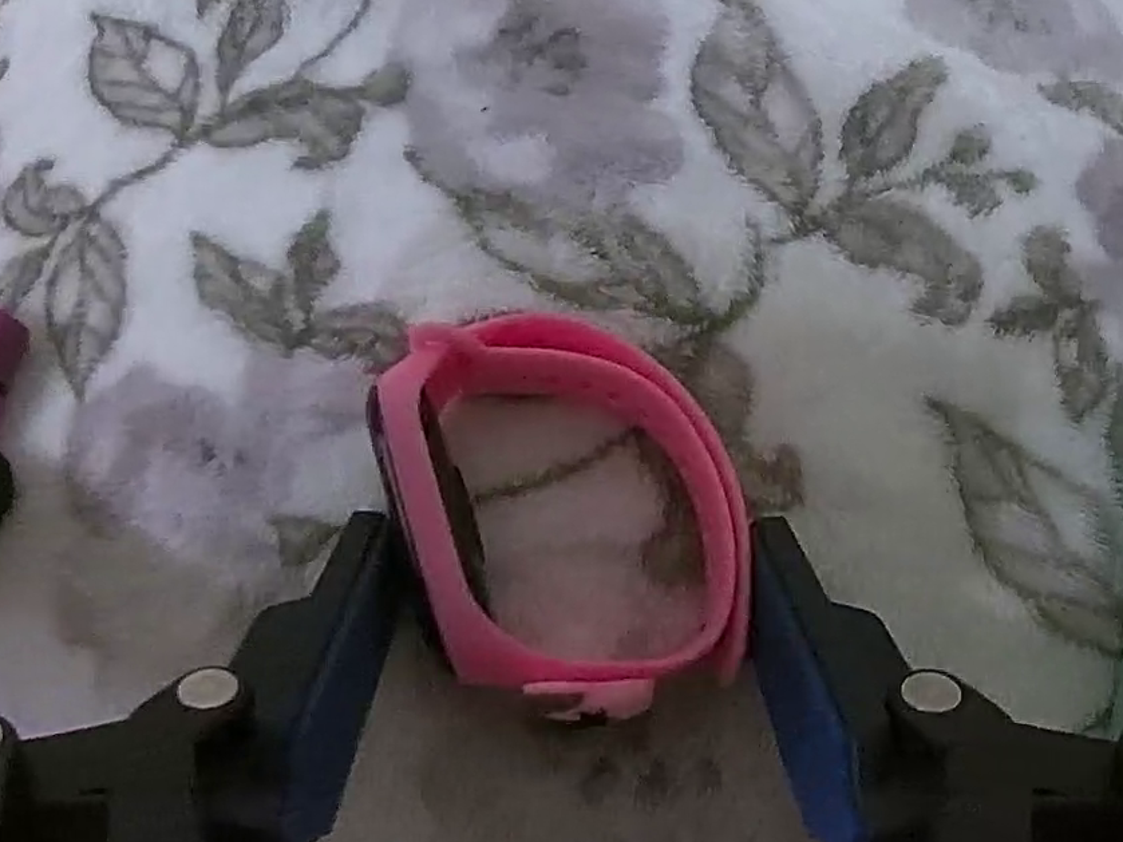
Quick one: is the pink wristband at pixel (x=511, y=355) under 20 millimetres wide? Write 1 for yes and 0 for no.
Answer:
0
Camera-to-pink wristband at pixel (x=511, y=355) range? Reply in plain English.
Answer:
From the viewpoint of this photo, the pink wristband at pixel (x=511, y=355) is 125 millimetres away.
